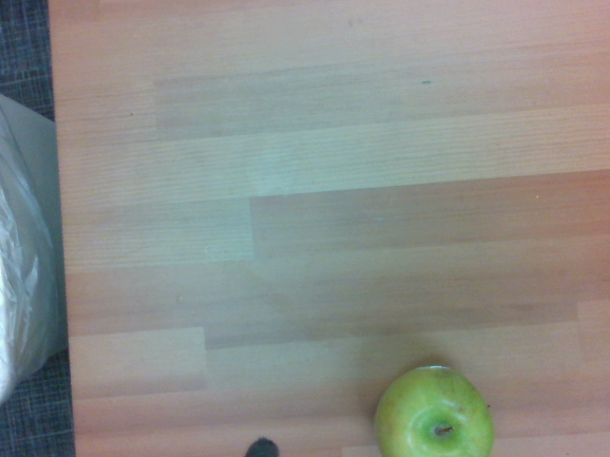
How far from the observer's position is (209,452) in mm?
425

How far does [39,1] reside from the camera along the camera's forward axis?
3.423 feet

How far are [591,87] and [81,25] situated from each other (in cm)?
34.3

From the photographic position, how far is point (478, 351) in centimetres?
42.0

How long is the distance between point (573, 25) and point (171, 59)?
0.269 m

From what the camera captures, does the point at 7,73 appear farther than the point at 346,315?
Yes

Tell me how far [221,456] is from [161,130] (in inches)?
8.64

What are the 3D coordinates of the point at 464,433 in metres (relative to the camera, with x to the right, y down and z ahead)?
(0.090, 0.116, 0.368)

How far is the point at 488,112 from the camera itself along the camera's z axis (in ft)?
1.392

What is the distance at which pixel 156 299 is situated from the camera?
1.405ft

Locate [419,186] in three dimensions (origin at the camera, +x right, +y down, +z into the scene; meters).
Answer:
(0.076, -0.028, 0.424)

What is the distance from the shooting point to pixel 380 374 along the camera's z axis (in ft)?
1.383

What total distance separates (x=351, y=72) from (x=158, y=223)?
165 millimetres

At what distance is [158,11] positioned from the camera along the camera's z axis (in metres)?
0.433

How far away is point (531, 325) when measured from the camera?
419 millimetres

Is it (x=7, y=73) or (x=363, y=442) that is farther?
(x=7, y=73)
